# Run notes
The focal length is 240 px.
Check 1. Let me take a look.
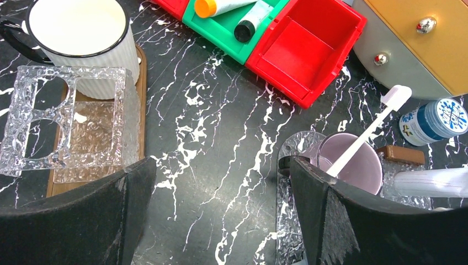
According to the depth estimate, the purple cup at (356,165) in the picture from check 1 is thirty-one centimetres from the camera.
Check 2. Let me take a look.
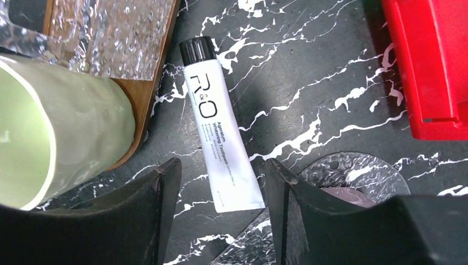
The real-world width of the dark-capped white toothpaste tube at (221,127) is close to three centimetres.
